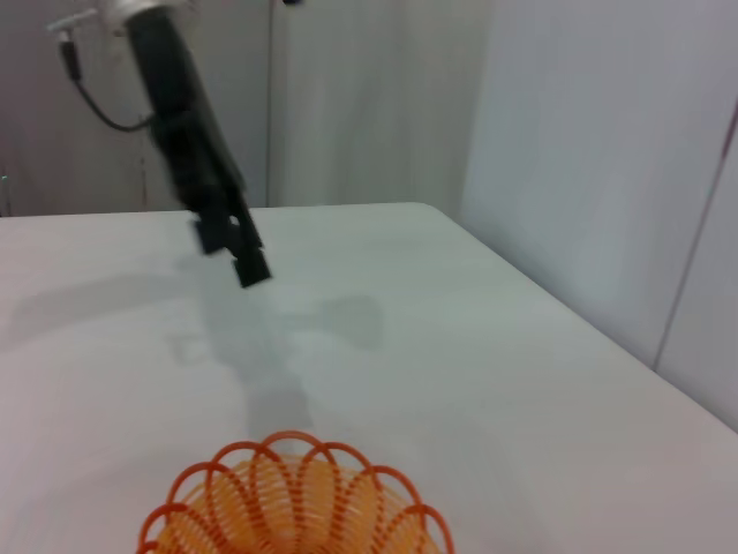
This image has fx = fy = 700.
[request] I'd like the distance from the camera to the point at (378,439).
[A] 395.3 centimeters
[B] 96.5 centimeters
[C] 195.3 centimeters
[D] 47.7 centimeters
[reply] D
